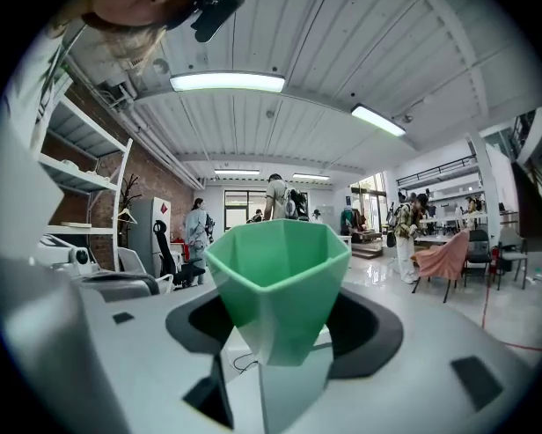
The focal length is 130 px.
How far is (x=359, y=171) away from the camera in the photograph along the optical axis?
3.912 m

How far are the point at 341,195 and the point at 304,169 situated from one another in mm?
2577

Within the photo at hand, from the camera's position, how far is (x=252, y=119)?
2049 mm

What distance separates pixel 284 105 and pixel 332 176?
11.618 ft

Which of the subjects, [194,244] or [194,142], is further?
[194,142]

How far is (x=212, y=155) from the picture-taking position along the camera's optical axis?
10.188 feet

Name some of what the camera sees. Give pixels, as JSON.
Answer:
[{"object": "cup", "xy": [274, 272]}]

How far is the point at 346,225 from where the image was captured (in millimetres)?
5567

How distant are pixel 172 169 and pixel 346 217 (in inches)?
264.05

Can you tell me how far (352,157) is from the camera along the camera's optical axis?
10.530 feet

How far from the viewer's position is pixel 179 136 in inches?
90.03

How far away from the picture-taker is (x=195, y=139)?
2.474 metres

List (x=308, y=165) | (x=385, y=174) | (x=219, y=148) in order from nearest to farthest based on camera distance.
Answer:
(x=219, y=148)
(x=308, y=165)
(x=385, y=174)

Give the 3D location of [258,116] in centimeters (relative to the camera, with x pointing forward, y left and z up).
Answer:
(199.2, 24.0, 175.2)

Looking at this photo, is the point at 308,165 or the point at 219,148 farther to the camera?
the point at 308,165

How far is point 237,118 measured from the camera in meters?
2.010

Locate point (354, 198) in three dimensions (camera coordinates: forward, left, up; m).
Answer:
(5.441, -3.817, 0.848)

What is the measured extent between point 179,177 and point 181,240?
72.66 inches
